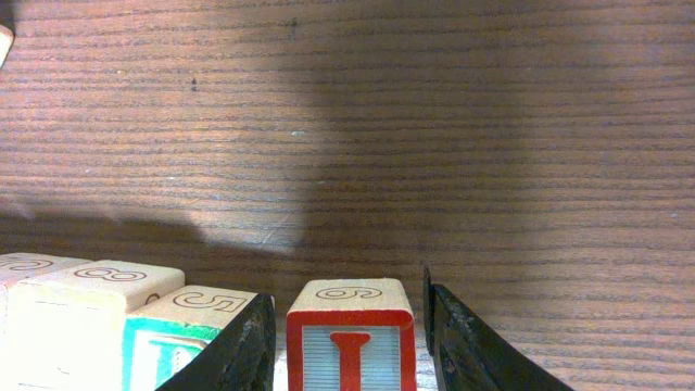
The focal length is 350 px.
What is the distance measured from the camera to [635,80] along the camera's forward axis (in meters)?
0.106

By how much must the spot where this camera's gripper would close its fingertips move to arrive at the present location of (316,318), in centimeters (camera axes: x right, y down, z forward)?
(-0.6, -0.6, -1.3)

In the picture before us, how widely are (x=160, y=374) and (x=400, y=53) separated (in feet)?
0.366

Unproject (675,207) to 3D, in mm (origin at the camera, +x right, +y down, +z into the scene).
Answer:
(100, 4, 105)

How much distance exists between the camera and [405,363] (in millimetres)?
80

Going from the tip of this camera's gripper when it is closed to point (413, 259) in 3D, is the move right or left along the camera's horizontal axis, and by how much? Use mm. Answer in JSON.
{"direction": "right", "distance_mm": 22}

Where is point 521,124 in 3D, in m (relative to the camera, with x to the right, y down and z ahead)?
(0.055, -0.022, 0.109)

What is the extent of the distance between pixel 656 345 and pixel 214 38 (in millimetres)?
168

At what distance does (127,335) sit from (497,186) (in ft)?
0.361

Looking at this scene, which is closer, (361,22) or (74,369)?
(74,369)

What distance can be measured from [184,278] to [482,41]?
0.399ft

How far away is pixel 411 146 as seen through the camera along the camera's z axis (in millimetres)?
111

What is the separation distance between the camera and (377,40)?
0.367ft

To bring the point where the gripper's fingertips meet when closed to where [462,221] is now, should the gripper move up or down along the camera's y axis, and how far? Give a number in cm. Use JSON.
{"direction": "up", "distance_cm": 2.7}

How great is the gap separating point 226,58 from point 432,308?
0.099 metres

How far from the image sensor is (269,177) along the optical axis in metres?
0.114

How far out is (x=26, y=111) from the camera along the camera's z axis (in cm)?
12.0

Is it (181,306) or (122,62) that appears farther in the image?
(122,62)

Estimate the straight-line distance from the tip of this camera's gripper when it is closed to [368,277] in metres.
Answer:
0.020

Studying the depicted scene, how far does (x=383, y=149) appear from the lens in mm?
112

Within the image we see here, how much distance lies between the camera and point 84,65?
0.119m

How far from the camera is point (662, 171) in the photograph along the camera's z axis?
0.106 metres

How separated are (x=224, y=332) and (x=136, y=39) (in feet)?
0.338

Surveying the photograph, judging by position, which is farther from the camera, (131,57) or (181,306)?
(131,57)

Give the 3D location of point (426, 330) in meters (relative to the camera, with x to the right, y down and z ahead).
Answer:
(0.019, 0.032, 0.082)
